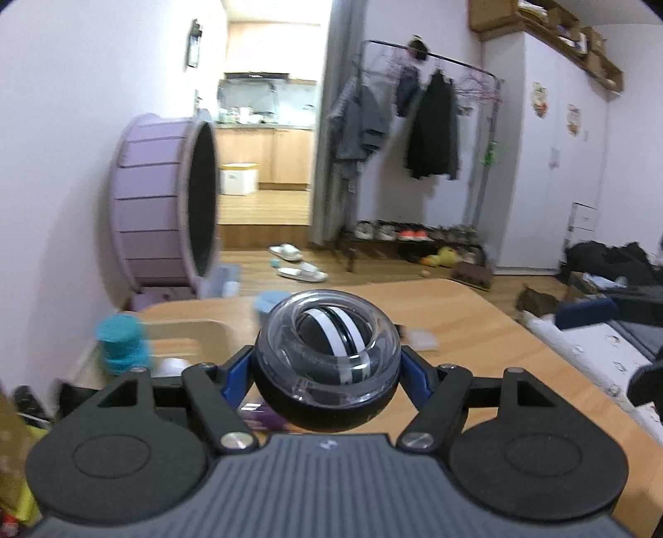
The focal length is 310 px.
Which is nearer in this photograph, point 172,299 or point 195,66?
point 172,299

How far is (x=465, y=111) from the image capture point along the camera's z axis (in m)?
1.670

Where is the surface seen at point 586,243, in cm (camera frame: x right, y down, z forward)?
(138.7, -18.5, 121.1)

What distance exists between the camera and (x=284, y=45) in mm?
2931

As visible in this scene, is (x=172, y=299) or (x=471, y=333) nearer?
(x=471, y=333)

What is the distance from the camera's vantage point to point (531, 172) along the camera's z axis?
1.713 meters

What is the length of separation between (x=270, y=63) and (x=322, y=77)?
1.912 metres

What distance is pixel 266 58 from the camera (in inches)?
117.51

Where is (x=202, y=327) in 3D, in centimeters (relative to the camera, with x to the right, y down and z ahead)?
(-12.2, 4.9, 28.2)

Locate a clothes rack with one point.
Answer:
(431, 137)

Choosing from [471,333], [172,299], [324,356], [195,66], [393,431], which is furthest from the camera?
[195,66]

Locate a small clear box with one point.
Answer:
(423, 340)

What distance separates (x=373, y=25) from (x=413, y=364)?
2.365 m

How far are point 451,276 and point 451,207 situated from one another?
63.2cm

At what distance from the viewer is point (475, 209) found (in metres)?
2.152

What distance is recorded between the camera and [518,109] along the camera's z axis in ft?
5.100

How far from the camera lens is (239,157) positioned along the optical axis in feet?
10.838

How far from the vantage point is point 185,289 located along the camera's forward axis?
1.146m

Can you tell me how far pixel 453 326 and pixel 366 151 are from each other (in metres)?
1.500
